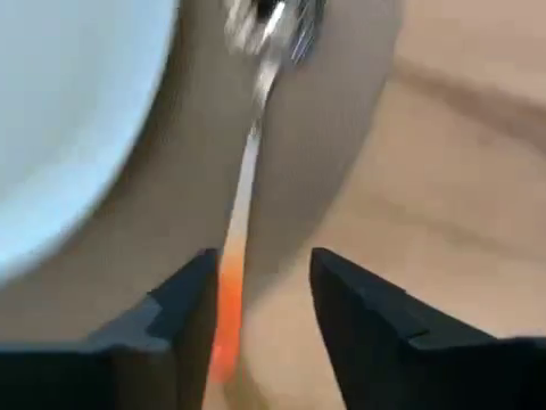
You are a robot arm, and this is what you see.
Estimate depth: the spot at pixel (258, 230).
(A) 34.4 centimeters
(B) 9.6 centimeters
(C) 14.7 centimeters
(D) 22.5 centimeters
(C) 14.7 centimeters
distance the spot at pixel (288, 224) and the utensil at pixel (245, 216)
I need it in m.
0.017 meters
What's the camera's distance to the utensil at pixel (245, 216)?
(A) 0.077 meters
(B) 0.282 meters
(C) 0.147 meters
(C) 0.147 meters
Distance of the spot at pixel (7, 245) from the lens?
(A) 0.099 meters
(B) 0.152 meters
(B) 0.152 meters
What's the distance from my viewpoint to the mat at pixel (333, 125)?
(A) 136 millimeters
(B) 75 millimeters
(A) 136 millimeters
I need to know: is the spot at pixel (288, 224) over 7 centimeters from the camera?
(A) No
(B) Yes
(B) Yes
